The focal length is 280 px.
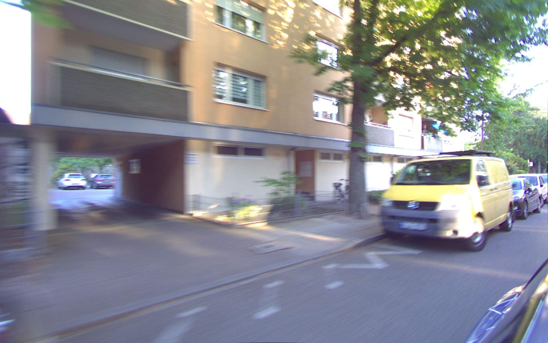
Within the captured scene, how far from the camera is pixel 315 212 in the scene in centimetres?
957

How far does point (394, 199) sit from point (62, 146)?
13.1m

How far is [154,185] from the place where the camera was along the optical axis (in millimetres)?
12336

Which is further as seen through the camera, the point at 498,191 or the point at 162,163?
the point at 162,163

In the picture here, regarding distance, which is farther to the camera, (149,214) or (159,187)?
(159,187)

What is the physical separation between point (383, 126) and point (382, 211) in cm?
1181

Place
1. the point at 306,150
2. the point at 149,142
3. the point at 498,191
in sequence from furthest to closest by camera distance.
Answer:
the point at 306,150 → the point at 149,142 → the point at 498,191

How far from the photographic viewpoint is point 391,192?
6444 millimetres

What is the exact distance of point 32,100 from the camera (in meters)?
6.96

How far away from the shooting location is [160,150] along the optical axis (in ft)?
38.6

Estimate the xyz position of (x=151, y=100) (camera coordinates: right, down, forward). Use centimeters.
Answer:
(-357, -195, 847)

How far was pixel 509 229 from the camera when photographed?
7469mm

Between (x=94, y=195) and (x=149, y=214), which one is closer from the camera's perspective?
(x=149, y=214)

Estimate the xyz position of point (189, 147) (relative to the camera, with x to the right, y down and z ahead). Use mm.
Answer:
(-2749, -687, 9668)

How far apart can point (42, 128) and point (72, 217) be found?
3.10 meters

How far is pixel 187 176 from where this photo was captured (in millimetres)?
9606

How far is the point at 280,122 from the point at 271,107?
75cm

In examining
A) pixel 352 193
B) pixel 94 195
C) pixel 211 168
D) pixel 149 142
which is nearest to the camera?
pixel 352 193

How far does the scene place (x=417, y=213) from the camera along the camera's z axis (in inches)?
225

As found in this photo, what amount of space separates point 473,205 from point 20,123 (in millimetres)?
10388

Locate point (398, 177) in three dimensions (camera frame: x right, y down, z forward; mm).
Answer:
(3199, 234, 7095)

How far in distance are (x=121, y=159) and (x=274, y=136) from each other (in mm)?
11088

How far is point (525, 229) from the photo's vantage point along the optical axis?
7426mm
